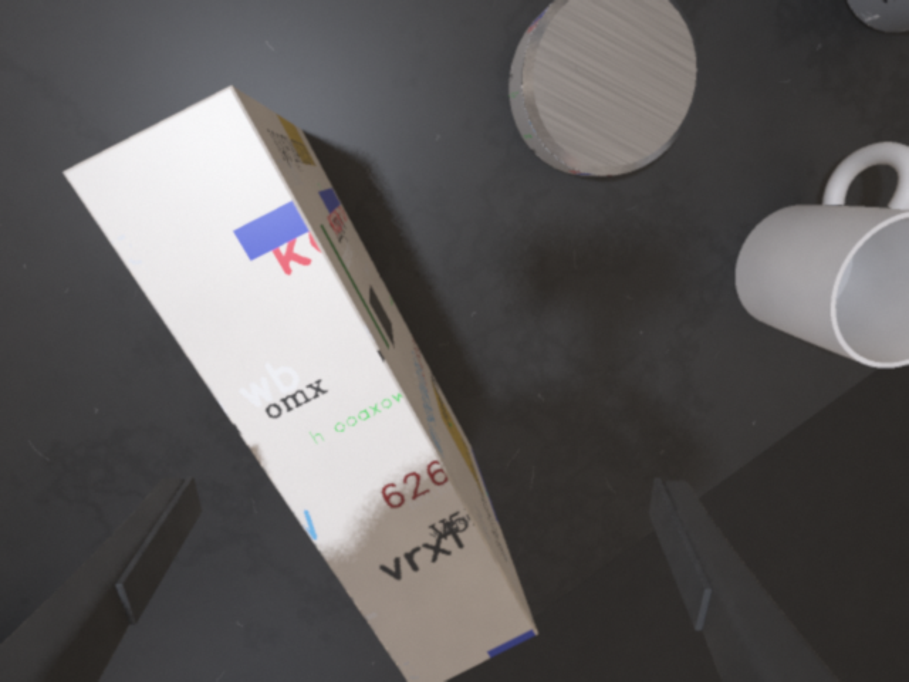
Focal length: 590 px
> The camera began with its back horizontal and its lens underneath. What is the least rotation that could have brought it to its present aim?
17°.
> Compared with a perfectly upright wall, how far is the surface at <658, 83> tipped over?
90°.
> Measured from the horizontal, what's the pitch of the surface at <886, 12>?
90°.
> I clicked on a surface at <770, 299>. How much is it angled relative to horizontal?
89°.
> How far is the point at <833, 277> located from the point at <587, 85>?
5.5 inches.
